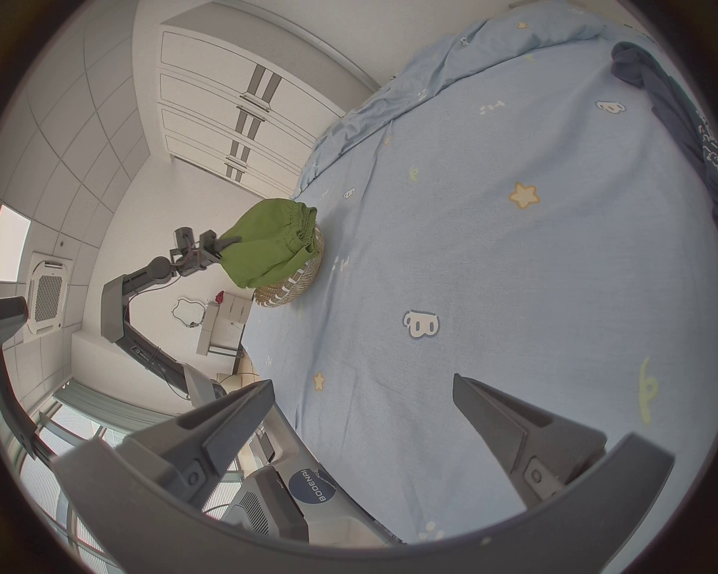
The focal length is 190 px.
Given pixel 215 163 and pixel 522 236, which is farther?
pixel 215 163

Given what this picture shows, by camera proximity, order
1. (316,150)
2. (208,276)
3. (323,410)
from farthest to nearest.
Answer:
(208,276)
(316,150)
(323,410)

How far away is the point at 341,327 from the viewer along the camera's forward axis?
1.126ft

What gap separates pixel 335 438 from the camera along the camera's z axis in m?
0.26

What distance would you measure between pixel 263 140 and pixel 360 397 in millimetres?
1860

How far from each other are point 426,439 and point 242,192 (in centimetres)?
282.2

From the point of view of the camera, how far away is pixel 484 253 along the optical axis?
0.19 meters

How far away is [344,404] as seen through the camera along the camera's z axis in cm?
27.5

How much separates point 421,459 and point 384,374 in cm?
11.3

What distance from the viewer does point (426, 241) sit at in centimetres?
26.3

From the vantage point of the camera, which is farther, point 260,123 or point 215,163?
point 215,163

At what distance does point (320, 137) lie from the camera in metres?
0.98

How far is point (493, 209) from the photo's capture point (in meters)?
0.20

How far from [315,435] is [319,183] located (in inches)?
36.39

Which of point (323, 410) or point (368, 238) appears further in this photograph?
point (368, 238)

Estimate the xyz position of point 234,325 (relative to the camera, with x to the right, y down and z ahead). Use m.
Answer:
(-2.101, 0.630, 2.915)

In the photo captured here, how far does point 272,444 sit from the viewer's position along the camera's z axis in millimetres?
339

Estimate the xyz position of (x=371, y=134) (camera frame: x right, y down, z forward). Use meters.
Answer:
(0.045, -0.541, 0.572)

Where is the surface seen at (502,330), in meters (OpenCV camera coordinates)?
(0.138, 0.041, 0.157)

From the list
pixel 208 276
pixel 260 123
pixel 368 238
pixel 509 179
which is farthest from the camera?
pixel 208 276

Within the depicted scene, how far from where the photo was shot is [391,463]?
0.18m

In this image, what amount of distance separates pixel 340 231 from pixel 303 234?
0.10m

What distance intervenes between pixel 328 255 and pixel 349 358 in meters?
0.27
